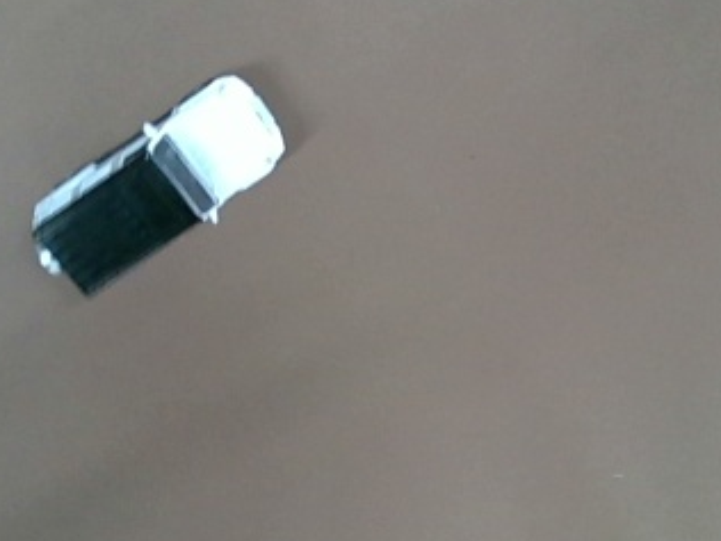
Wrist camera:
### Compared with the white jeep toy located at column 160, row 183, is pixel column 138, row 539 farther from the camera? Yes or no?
yes

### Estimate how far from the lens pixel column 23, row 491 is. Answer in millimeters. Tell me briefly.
Pixel column 23, row 491 lies at roughly 522 millimetres from the camera.

